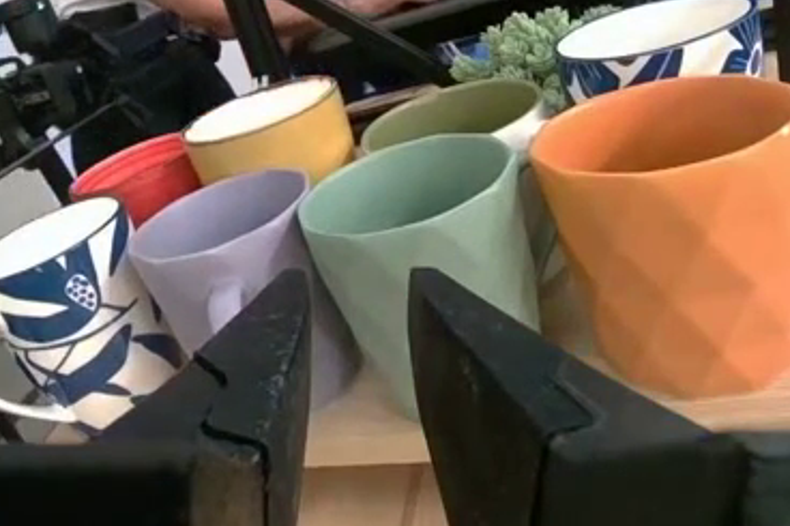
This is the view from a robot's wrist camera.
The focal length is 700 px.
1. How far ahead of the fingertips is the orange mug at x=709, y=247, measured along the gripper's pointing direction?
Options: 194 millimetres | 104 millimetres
104 millimetres
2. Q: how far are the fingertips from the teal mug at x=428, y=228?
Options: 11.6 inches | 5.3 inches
5.3 inches
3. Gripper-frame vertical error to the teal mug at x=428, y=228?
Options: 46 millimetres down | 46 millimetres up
46 millimetres down
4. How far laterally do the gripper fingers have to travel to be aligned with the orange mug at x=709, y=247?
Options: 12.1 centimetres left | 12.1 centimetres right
12.1 centimetres right
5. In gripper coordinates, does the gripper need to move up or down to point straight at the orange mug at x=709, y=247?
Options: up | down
down
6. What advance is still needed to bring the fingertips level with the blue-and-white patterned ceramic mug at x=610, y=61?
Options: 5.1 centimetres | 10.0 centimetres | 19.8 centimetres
19.8 centimetres
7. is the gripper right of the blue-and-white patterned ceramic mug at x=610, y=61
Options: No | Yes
No
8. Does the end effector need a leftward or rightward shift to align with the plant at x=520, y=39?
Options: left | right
right
